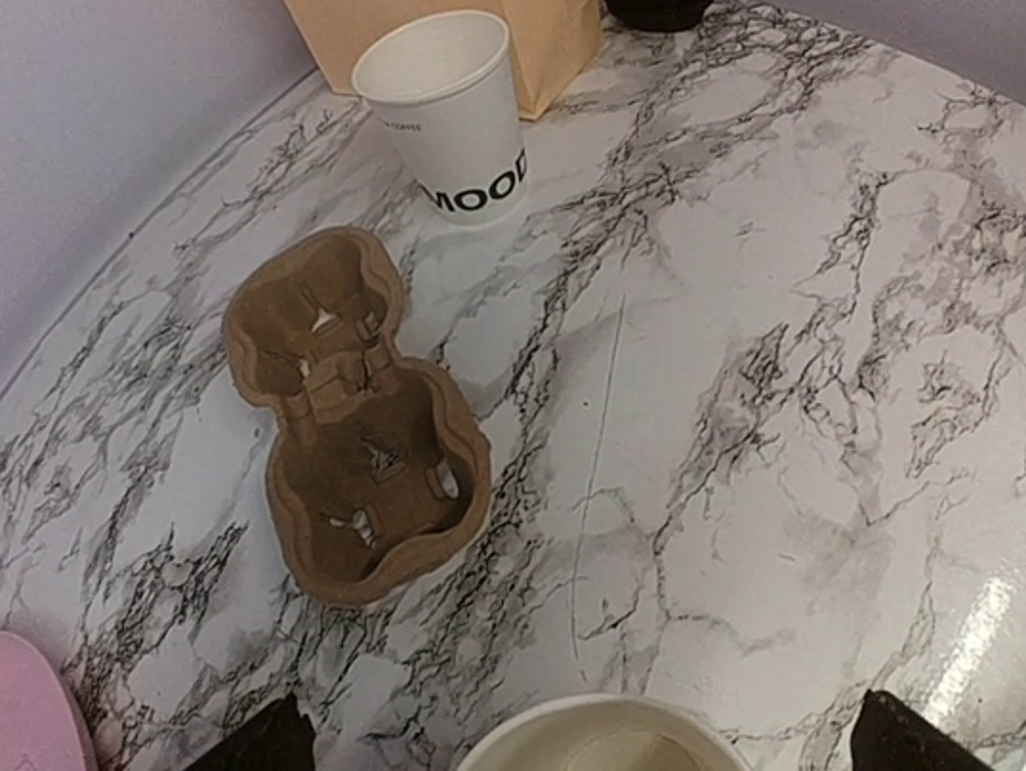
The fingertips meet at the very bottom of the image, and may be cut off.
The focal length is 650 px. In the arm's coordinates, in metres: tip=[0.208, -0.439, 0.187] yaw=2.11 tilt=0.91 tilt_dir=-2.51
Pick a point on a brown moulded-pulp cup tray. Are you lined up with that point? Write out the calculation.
Brown moulded-pulp cup tray: at (378, 481)
Spot straight below the gripper: (633, 726)
Offset right in the picture: about -0.123 m
Offset up in the picture: about 0.116 m
Picture right, in the arm's axes = (cos(yaw), sin(yaw)) = (cos(2.11), sin(2.11)) = (-0.513, 0.858)
Picture up, in the arm's axes = (-sin(yaw), cos(yaw)) = (-0.858, -0.513)
Move = offset right * picture right + offset up * picture up = -0.123 * (-0.513, 0.858) + 0.116 * (-0.858, -0.513) = (-0.036, -0.165) m
Goal = tip + move = (0.208, -0.439) + (-0.036, -0.165) = (0.172, -0.604) m
Distance to move = sqrt((-0.036)^2 + (-0.165)^2) = 0.169 m
Lined up (within 0.02 m)? 0.169 >= 0.02, so no
